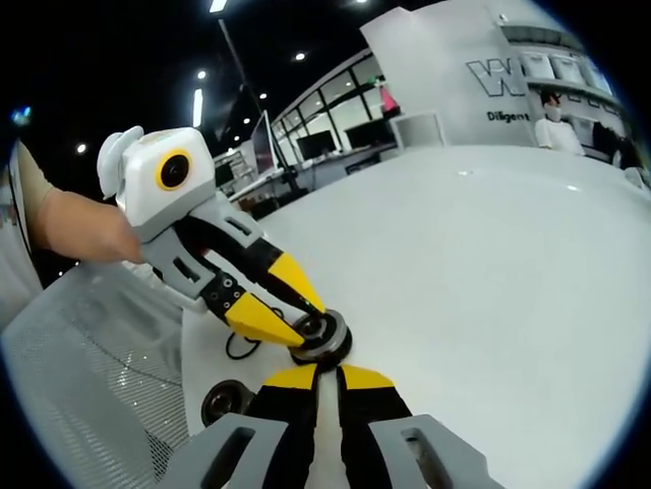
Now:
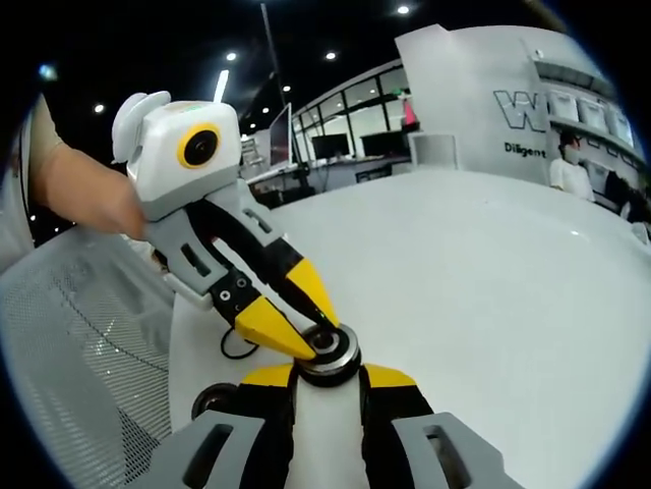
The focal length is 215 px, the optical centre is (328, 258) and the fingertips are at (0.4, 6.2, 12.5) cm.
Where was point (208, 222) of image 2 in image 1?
[195, 235]
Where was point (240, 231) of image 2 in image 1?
[224, 238]
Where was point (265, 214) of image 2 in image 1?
[246, 219]
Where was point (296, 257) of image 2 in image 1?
[276, 252]
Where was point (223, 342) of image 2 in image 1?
[227, 346]
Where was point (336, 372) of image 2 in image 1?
[326, 355]
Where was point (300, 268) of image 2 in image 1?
[280, 262]
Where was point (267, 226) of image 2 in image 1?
[247, 229]
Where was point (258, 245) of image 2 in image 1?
[241, 247]
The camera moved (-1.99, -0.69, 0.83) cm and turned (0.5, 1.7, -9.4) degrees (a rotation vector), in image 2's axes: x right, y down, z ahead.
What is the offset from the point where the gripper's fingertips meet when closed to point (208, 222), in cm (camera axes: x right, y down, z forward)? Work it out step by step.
Match in image 1: (195, 235)
Lens distortion: too large to triangulate
Depth by eye ≈ 13.2 cm
Right of the camera ≈ -8.4 cm
Down from the camera ≈ -2.5 cm
Offset = (right, down, depth) - fingertips = (-8.4, -2.5, 13.2) - (0.4, 6.2, 12.5) = (-8.8, -8.7, 0.7) cm
Would the fingertips close on that exact spot? no
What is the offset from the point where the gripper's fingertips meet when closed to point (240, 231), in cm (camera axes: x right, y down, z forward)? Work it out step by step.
Match in image 1: (224, 238)
Lens distortion: too large to triangulate
Depth by eye ≈ 13.1 cm
Right of the camera ≈ -5.7 cm
Down from the camera ≈ -1.7 cm
Offset = (right, down, depth) - fingertips = (-5.7, -1.7, 13.1) - (0.4, 6.2, 12.5) = (-6.1, -7.9, 0.6) cm
Would the fingertips close on that exact spot? no
